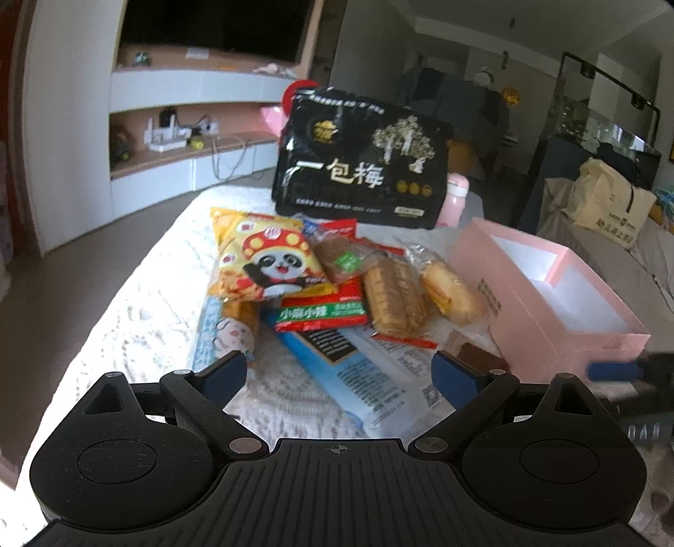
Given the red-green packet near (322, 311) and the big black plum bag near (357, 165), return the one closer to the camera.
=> the red-green packet
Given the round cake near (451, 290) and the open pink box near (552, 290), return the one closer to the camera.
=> the round cake
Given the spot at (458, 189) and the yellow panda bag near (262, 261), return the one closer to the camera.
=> the yellow panda bag near (262, 261)
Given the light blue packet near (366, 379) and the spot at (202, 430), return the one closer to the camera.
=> the spot at (202, 430)
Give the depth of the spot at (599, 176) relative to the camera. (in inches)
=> approximately 47.0in
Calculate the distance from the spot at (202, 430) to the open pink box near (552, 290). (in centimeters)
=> approximately 49.8cm
